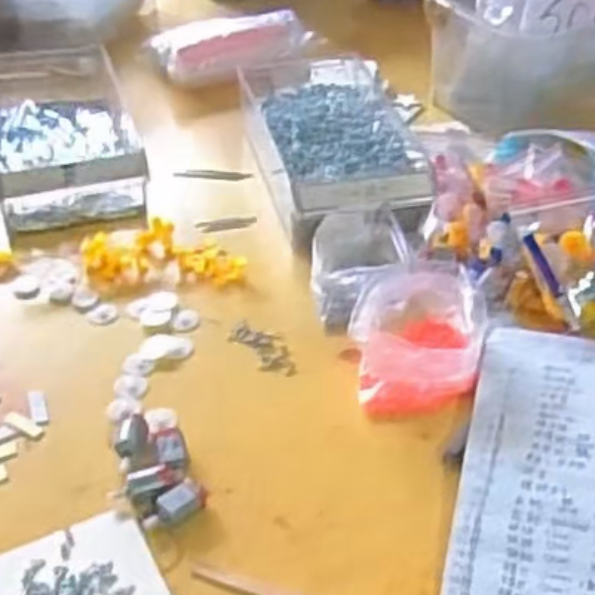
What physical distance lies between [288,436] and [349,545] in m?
0.091

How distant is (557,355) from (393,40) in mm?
721

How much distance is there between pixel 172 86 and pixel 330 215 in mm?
349

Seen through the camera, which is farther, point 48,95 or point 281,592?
point 48,95

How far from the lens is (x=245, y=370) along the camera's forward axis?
0.657 m

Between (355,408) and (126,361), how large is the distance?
16.5 centimetres

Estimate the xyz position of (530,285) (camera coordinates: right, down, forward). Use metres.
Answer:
(0.177, -0.009, 0.695)

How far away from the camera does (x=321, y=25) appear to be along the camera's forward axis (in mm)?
1269

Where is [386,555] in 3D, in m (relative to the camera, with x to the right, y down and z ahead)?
(0.051, 0.147, 0.537)

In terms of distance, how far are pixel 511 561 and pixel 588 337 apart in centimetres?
21.1

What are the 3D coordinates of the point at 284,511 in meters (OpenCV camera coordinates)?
(-0.008, 0.128, 0.564)

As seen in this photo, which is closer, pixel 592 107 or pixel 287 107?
pixel 287 107

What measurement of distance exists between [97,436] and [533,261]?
1.101 ft

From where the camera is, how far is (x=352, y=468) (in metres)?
0.590

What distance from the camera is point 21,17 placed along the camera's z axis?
106.1 cm

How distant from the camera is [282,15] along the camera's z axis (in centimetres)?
105.0

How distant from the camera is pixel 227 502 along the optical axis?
568 mm

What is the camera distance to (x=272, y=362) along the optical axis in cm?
66.3

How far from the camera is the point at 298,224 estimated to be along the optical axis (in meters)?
0.738

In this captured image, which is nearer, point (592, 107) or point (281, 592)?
point (281, 592)

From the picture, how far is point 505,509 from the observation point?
1.798ft

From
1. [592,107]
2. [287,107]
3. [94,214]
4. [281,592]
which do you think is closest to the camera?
[281,592]

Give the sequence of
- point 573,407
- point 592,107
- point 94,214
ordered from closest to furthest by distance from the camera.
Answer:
point 573,407 < point 94,214 < point 592,107
